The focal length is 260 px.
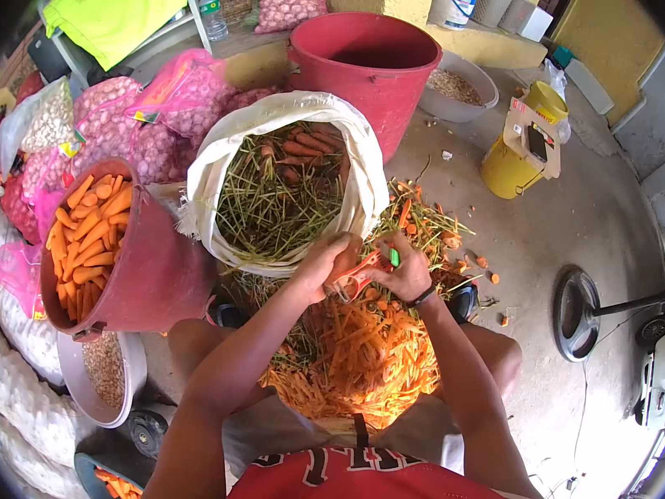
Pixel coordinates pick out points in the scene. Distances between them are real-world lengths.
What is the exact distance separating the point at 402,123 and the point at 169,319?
97.0cm

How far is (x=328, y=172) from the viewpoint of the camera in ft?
2.375

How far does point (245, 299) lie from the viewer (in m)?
0.893

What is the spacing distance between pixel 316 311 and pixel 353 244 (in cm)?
27.5

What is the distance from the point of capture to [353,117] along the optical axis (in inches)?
18.74

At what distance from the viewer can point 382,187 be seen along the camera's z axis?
1.709 ft

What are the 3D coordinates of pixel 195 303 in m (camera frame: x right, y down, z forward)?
(-0.456, 0.177, 0.753)

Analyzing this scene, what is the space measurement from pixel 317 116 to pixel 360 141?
3.87 inches

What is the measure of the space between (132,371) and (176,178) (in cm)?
74.3

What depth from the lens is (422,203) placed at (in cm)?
100.2

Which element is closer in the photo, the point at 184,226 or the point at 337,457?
the point at 337,457

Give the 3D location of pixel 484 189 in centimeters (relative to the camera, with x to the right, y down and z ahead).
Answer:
(73.4, -29.6, 106.9)

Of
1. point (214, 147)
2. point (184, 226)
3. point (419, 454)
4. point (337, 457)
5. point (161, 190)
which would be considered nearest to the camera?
point (337, 457)

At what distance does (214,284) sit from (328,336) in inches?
19.35

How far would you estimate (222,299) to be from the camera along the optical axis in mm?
860

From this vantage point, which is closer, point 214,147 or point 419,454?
point 419,454

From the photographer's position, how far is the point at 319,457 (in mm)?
256

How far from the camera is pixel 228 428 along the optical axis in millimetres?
314

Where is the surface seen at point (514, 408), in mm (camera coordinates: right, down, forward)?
(841, 734, 788)

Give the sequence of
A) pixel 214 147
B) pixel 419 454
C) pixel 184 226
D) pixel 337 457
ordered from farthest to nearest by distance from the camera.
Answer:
pixel 184 226, pixel 214 147, pixel 419 454, pixel 337 457

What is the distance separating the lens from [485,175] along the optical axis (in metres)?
1.049

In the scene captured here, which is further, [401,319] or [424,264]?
[401,319]

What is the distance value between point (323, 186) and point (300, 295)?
1.218 feet
